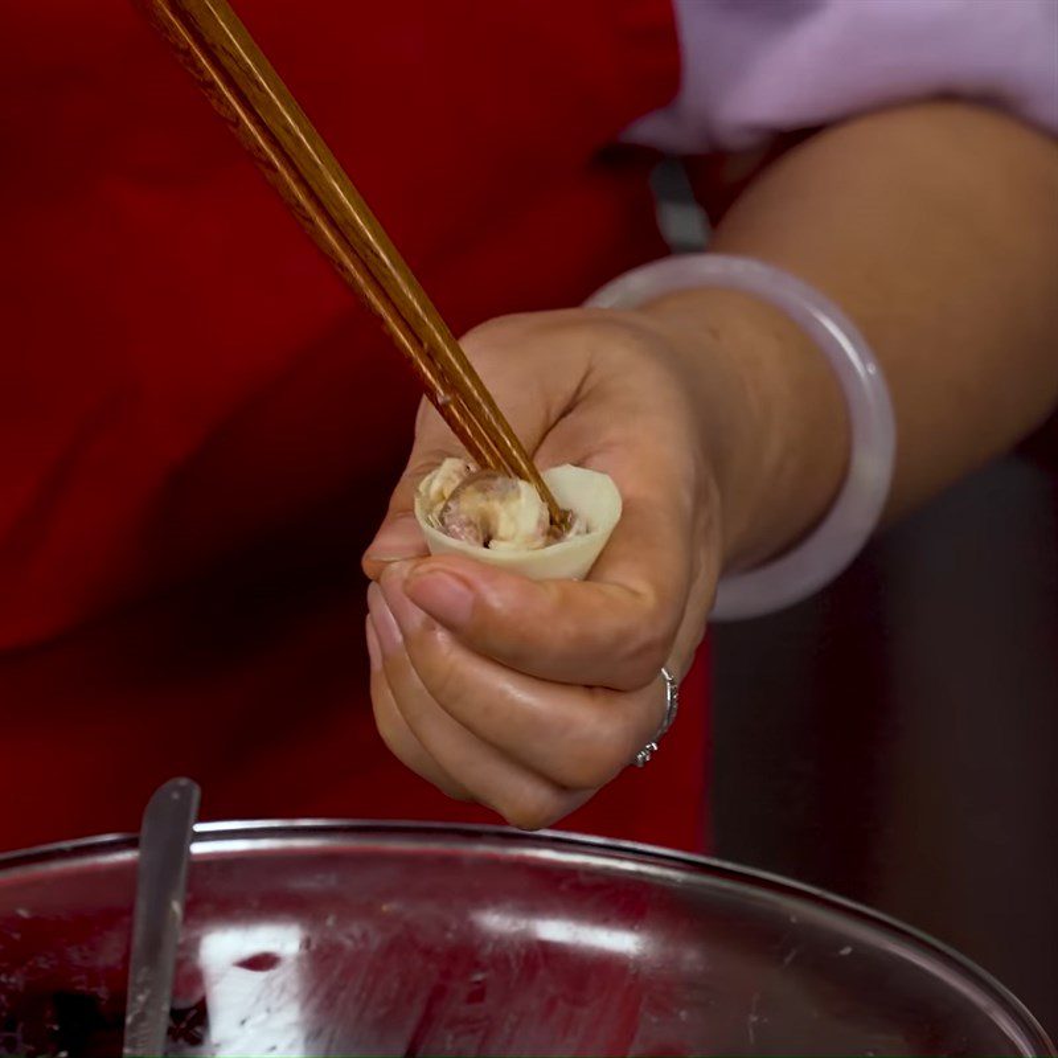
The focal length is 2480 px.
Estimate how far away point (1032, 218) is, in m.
0.63
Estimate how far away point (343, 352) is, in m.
0.56
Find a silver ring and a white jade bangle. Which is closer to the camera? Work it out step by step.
Silver ring: at (665, 722), depth ≈ 47.5 cm
White jade bangle: at (861, 421), depth ≈ 59.3 cm
Compare the depths: 47.5 < 59.3
Closer: silver ring
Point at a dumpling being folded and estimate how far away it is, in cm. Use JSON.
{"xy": [519, 517], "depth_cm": 43.0}
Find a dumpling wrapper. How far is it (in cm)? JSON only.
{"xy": [553, 556], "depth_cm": 42.6}
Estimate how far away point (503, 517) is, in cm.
43.0
